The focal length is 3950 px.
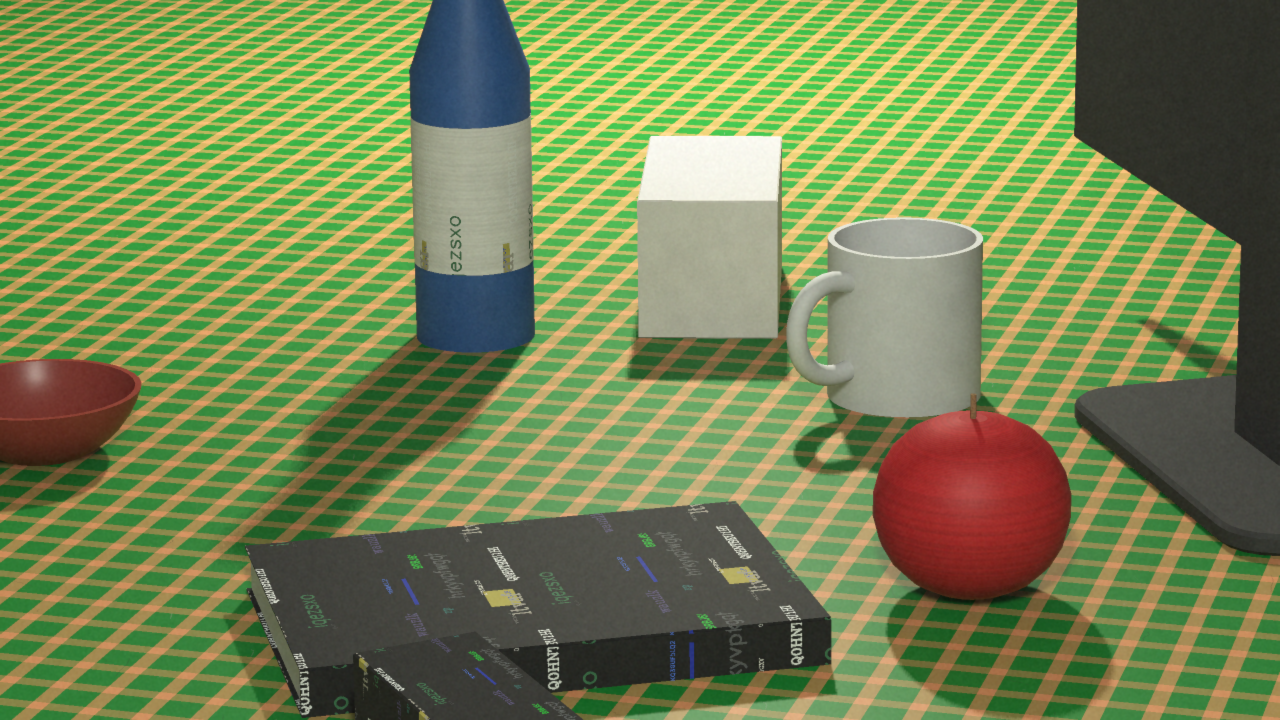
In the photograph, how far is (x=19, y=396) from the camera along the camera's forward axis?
1863mm

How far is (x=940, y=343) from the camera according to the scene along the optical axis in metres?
1.862

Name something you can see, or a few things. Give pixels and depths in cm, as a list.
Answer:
- bowl (61,408): 186.2 cm
- book (543,600): 158.4 cm

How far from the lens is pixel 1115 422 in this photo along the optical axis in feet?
5.994

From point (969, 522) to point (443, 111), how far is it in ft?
1.500

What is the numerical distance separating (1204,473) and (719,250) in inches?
12.84

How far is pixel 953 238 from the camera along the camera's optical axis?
190.6 centimetres

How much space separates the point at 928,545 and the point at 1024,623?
0.051 metres

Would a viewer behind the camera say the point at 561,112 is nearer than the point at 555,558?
No

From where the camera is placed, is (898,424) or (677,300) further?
(677,300)

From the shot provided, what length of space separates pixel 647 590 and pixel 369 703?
166mm

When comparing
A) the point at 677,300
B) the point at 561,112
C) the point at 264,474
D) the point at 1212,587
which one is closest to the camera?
the point at 1212,587

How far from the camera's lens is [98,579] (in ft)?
5.479

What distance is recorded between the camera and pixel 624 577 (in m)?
1.608

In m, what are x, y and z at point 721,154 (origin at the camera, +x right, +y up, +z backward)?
(0.043, 0.107, -2.064)

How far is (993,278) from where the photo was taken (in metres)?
2.096

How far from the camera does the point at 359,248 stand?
2165mm

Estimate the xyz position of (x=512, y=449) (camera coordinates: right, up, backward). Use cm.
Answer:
(-5.9, -4.1, -183.0)
